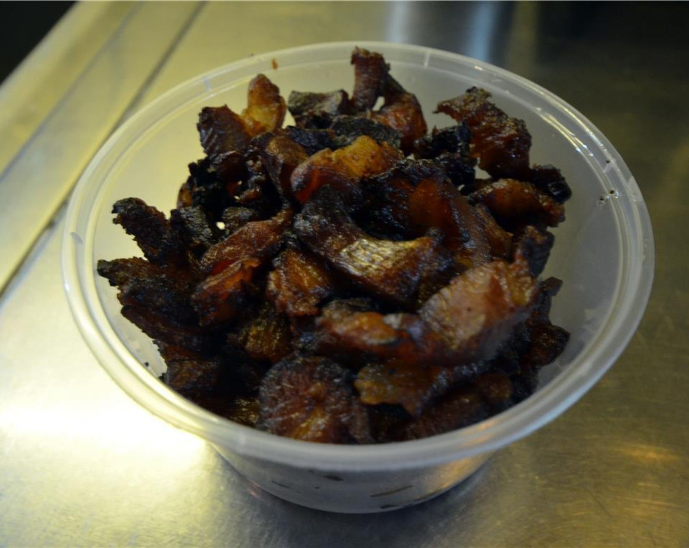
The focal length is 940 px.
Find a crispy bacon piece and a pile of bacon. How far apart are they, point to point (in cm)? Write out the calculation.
Crispy bacon piece: at (365, 250), depth ≈ 18.0 cm
Pile of bacon: at (349, 265), depth ≈ 17.8 cm
Difference across the image ≈ 0.4 cm
Depth difference = 18.0 - 17.8 = 0.2 cm
Distance = √(difference across the image² + depth difference²) = √(0.4² + 0.2²) = 0.4 cm
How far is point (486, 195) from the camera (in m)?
0.20
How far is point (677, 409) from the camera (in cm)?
22.1
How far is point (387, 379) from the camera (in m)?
0.17
